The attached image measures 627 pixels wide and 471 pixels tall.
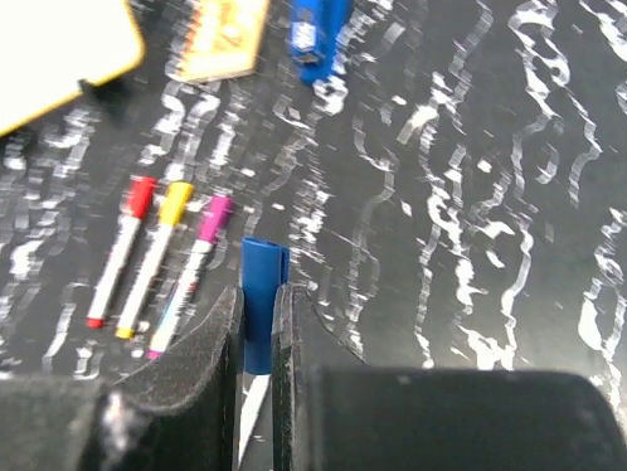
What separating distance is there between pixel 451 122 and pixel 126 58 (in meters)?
0.341

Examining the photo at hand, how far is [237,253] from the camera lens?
39.2 centimetres

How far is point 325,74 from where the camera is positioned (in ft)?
1.408

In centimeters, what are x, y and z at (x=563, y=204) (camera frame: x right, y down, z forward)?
(15.6, -1.9, 31.5)

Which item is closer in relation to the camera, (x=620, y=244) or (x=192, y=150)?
(x=620, y=244)

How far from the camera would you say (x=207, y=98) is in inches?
18.90

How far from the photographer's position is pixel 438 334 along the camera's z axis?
0.310 m

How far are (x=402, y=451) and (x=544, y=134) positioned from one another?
351 mm

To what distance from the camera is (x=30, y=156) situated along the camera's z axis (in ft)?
1.822

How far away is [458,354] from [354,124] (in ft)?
0.645

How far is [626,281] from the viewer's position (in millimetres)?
284

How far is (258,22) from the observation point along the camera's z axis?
484 mm

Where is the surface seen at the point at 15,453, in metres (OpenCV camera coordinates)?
(-0.018, 0.014, 0.030)

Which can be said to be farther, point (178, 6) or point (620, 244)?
point (178, 6)

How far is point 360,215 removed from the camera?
0.364 meters

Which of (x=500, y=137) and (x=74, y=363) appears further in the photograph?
(x=74, y=363)

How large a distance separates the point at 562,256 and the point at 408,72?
0.618ft

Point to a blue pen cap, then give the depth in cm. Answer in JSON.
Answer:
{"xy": [262, 278], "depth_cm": 14.2}
